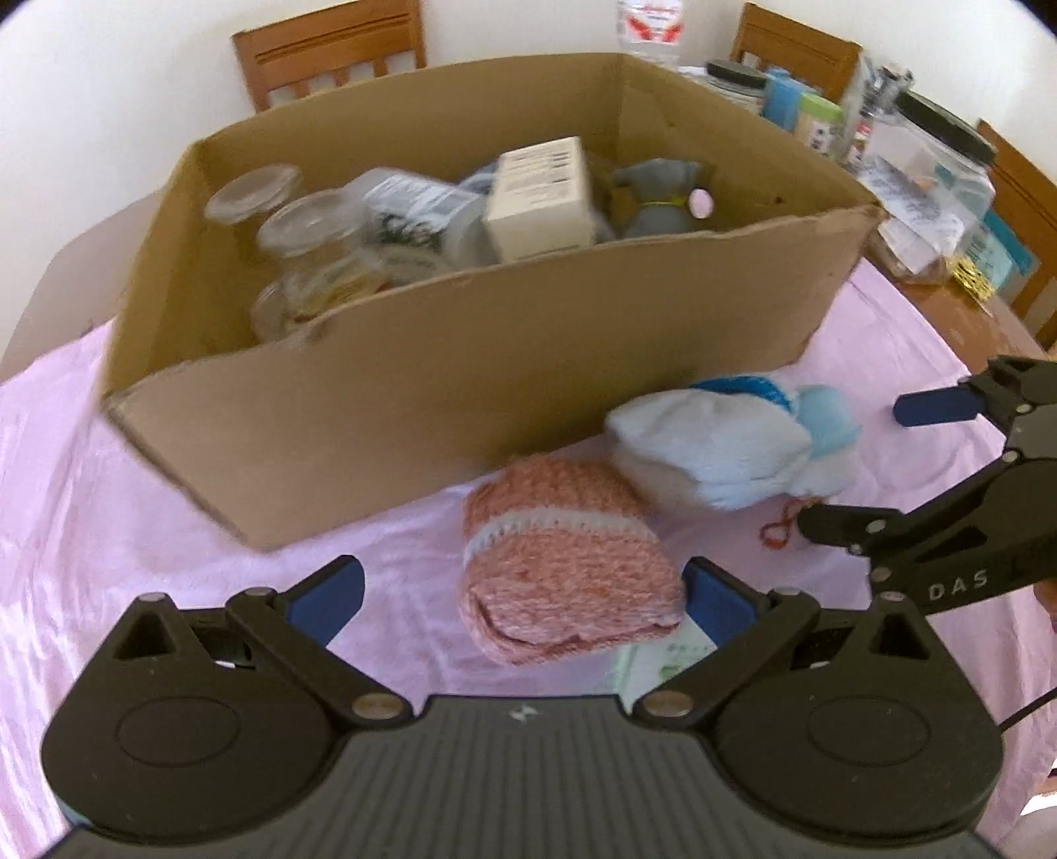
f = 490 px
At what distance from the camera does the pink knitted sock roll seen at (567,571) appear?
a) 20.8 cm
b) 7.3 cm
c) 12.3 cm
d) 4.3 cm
c) 12.3 cm

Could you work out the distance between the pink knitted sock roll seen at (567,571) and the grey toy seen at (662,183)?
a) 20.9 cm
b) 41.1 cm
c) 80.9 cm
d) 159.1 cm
a) 20.9 cm

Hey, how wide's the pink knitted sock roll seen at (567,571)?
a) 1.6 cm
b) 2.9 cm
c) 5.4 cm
c) 5.4 cm

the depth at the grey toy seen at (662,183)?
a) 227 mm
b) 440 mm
a) 227 mm

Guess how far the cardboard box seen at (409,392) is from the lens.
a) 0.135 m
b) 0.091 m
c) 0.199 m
a) 0.135 m

